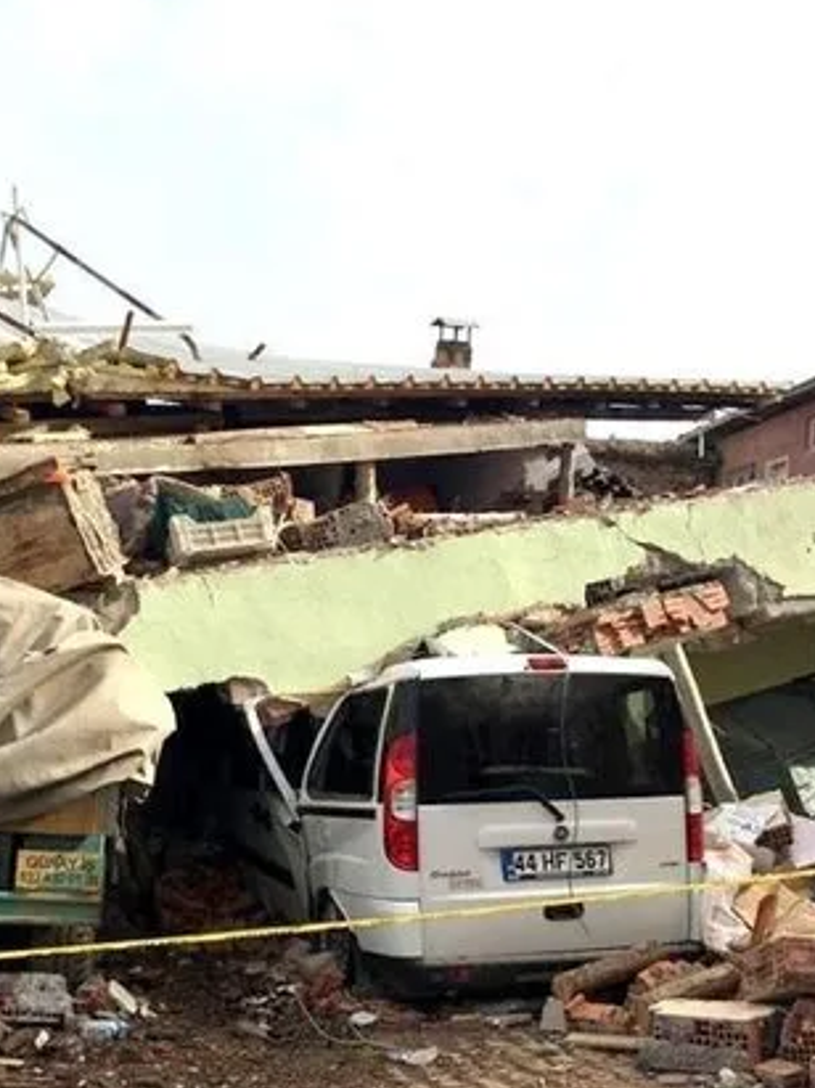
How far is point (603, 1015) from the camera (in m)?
7.254
